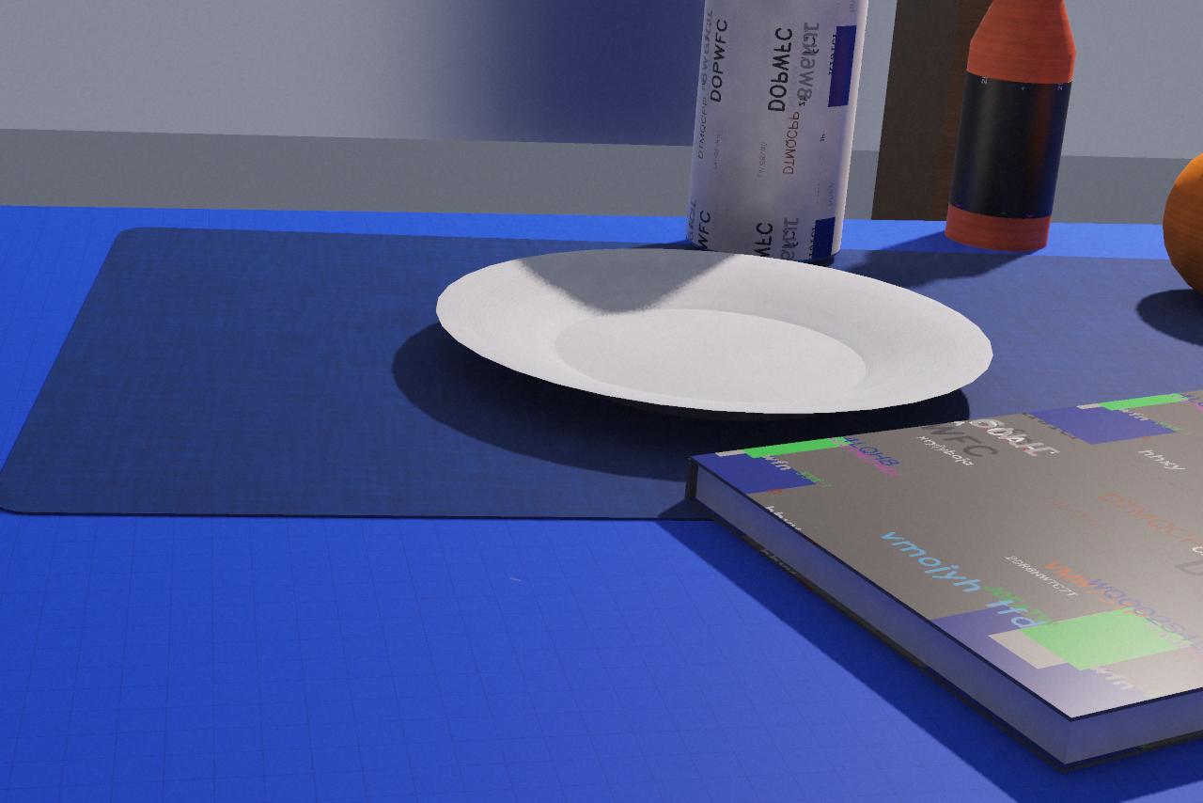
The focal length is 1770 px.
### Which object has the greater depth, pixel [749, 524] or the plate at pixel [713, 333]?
the plate at pixel [713, 333]

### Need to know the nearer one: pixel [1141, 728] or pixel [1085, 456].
pixel [1141, 728]

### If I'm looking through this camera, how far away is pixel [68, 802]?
330 mm

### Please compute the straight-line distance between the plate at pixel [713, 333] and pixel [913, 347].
71 mm

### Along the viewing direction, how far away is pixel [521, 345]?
576 mm

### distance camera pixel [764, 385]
575 mm

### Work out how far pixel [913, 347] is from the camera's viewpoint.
603 mm

